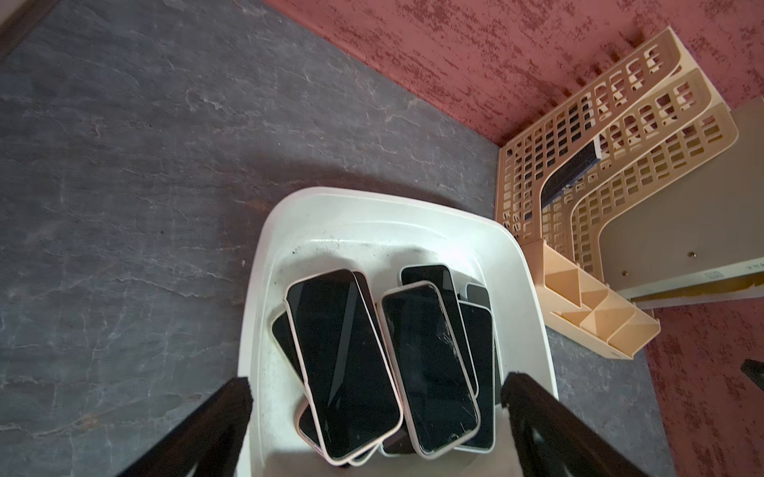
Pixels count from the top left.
fingertip-to-cracked phone near 430,367 distance (centimetres):
21.0
the pink-cased phone near 343,363 left or right of hand:
left
range to the box near 372,214 from gripper tips (centimetres):
23.0
the pink-cased phone near 343,363 depth from viewpoint (centimetres):
24.7
